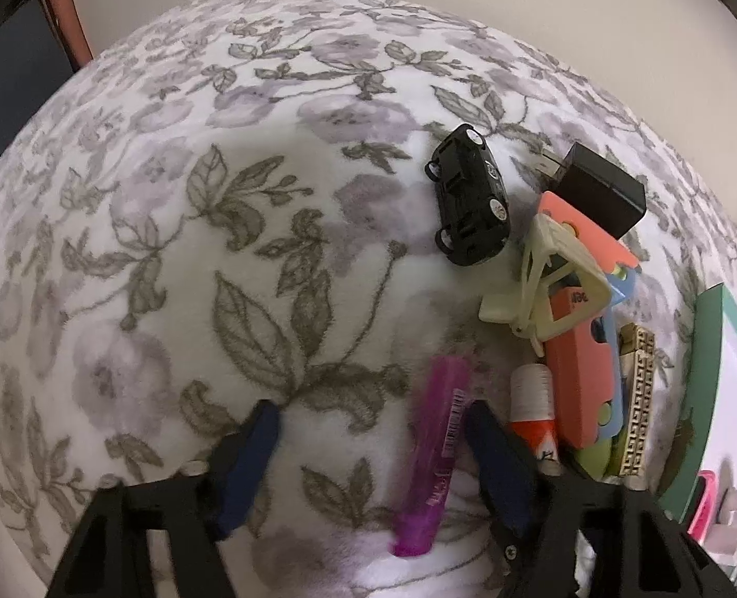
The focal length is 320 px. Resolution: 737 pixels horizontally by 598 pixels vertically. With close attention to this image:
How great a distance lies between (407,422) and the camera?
119mm

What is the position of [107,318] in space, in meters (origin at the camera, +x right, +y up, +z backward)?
(-0.135, -0.007, -0.124)

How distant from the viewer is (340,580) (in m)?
0.09

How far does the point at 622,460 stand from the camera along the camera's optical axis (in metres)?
0.10

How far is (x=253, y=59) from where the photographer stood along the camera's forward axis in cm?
20.7

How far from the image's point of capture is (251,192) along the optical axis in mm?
152

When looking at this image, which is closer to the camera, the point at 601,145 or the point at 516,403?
the point at 516,403

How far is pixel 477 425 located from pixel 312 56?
28.3 cm

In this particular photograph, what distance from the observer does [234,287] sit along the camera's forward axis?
0.439ft

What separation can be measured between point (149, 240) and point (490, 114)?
231 mm

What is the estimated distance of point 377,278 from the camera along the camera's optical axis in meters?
0.14

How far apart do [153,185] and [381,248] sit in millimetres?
146

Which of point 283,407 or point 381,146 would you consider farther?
point 381,146

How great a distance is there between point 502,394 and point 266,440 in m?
0.10

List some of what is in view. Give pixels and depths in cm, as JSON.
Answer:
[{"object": "toy car", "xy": [470, 194], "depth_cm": 12.9}, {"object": "blanket", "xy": [174, 256], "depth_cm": 13.8}]

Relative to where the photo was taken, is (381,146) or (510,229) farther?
(381,146)

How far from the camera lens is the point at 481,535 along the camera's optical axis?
102 mm

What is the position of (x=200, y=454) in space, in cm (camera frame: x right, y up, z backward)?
(-7.0, -6.3, -10.8)
